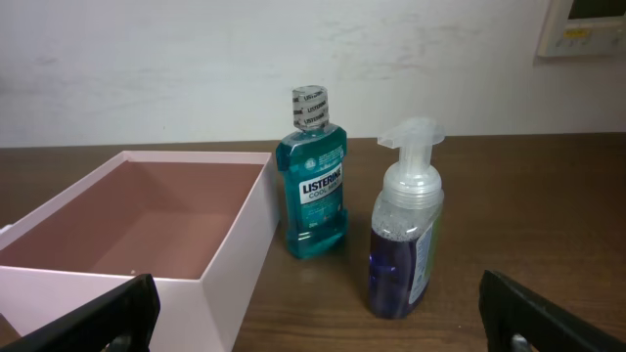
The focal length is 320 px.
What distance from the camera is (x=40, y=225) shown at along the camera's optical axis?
28.4 centimetres

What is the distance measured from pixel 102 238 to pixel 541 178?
23.23 inches

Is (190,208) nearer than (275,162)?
Yes

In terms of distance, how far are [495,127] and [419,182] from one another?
1.580 ft

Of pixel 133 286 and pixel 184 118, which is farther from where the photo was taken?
pixel 184 118

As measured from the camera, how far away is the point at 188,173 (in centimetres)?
40.6

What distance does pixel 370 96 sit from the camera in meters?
0.589

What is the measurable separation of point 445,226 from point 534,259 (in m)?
0.092

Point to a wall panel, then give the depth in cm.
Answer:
(582, 23), 49.7 cm

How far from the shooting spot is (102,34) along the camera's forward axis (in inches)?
22.23

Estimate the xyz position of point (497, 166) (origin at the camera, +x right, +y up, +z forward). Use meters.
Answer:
(0.297, 0.013, 0.501)

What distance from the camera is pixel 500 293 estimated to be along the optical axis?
0.084 meters

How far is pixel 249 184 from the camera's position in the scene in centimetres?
39.8

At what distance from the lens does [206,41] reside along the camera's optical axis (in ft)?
1.835

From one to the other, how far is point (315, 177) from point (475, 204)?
0.244m

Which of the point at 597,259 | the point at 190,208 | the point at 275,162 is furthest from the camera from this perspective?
the point at 275,162

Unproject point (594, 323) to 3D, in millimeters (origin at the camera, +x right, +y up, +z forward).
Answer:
(237, -124, 263)

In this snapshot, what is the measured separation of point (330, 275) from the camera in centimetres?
32.4
